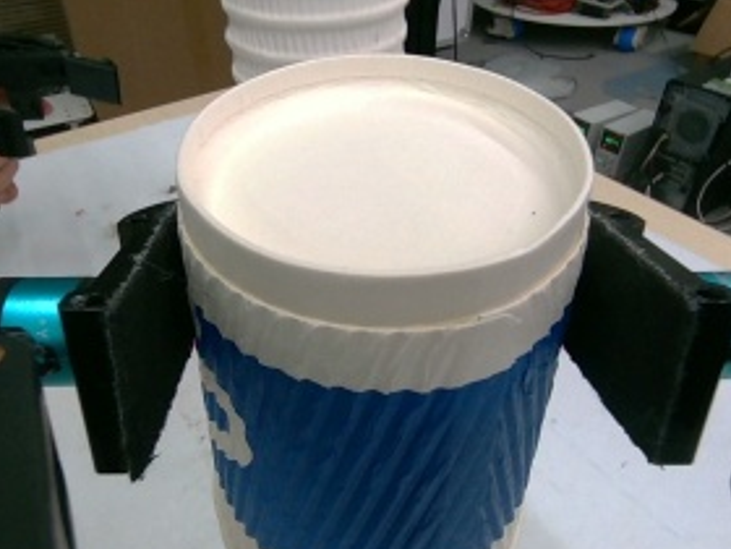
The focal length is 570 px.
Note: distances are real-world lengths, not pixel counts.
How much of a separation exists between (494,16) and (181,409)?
2948 millimetres

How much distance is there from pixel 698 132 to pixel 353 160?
5.321ft

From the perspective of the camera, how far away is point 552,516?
27.1 centimetres

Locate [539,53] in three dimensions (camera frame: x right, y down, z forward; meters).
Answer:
(0.794, -1.017, 2.649)

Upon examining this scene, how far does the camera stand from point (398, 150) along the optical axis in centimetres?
8.8

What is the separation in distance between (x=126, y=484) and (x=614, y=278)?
0.27 metres

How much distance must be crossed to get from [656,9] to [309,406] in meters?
3.25

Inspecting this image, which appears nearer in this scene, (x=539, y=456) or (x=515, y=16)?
(x=539, y=456)

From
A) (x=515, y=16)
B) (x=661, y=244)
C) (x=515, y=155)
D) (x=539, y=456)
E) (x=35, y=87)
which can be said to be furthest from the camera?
(x=515, y=16)

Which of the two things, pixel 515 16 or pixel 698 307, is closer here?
pixel 698 307

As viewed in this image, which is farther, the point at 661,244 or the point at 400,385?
the point at 661,244

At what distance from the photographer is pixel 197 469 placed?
283mm

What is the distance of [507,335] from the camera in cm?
7.3

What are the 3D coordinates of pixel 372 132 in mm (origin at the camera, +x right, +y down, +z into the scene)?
(1, -23, 91)

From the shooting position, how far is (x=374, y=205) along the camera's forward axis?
0.08m

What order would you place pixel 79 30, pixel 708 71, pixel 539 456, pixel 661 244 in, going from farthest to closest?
pixel 79 30, pixel 708 71, pixel 661 244, pixel 539 456

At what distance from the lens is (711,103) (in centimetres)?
139.7

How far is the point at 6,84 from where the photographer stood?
1.083ft

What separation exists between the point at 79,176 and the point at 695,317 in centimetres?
53.9

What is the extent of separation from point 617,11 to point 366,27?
290.3cm

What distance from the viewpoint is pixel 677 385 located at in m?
0.07

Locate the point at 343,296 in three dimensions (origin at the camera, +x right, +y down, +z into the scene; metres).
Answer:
(-0.003, 0.003, 0.065)

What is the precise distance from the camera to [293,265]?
6.4 centimetres
